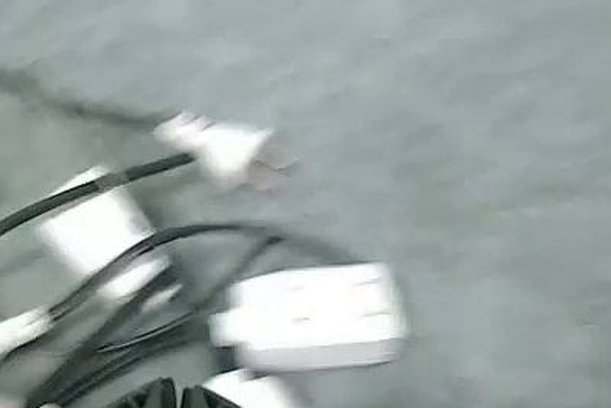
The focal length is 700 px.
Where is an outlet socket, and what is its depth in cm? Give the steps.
Pixel: (313, 315)
Opposite edges: (210, 326), (405, 311)
Size in the image = √((405 − 210)² + (326 − 311)²) = 196 px
Actual size ≈ 6.9 cm
Depth = focal length × actual size / size in the image = 700 × 6.9 / 196 = 24.6 cm
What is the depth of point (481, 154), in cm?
28.2
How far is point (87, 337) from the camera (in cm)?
24.4
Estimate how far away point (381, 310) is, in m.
0.227
